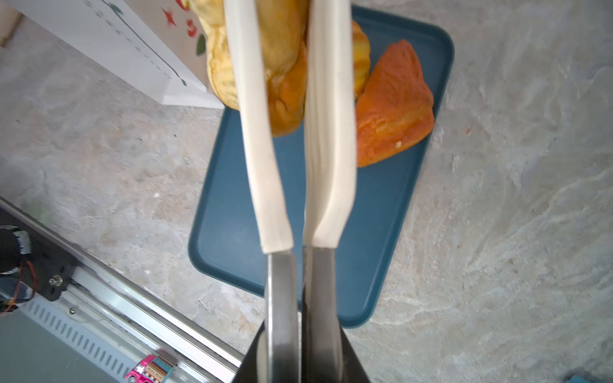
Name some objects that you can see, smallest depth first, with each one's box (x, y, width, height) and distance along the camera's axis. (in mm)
1. white paper bag: [5, 0, 218, 108], 192 mm
2. blue tray: [189, 6, 265, 321], 311 mm

